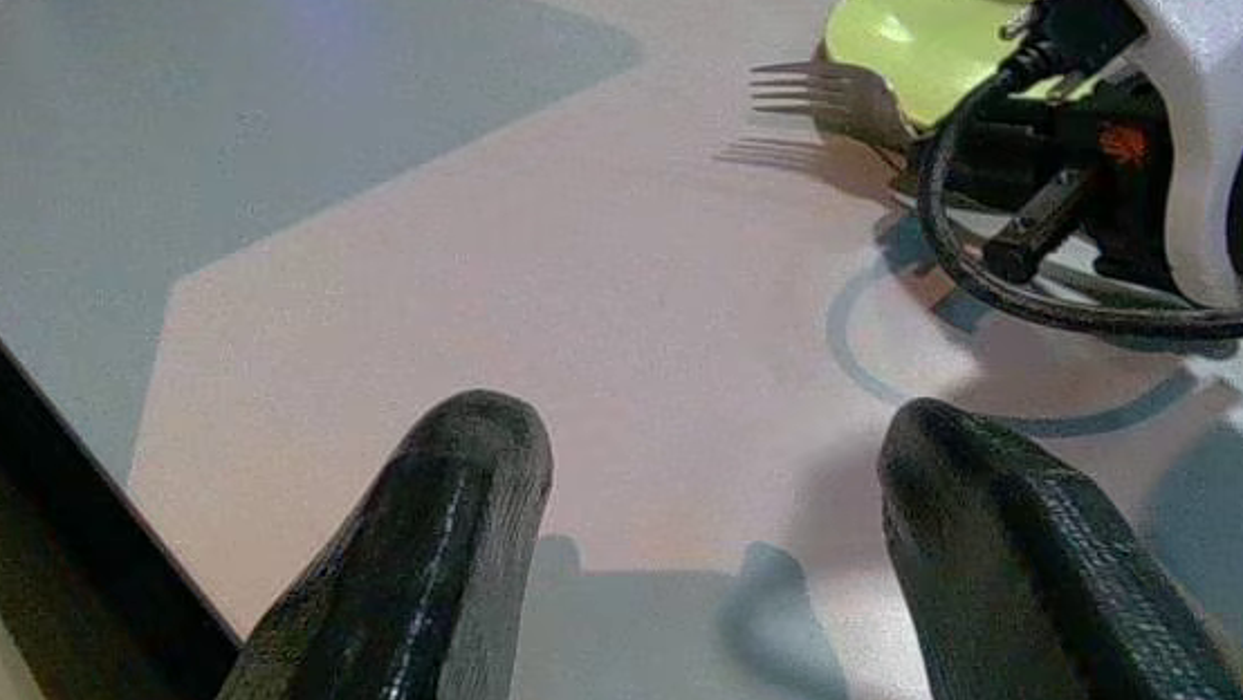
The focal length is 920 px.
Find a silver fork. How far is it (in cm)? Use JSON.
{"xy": [851, 102], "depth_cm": 35.1}
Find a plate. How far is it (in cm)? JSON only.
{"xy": [923, 19], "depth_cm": 41.5}
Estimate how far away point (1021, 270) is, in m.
0.227
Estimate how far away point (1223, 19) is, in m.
0.188
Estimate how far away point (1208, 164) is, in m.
0.198
